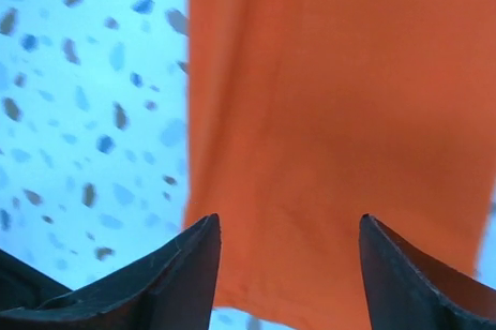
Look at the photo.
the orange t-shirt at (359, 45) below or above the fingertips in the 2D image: Above.
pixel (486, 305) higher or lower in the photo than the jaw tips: Lower.
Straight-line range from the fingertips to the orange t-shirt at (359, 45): 13 cm.
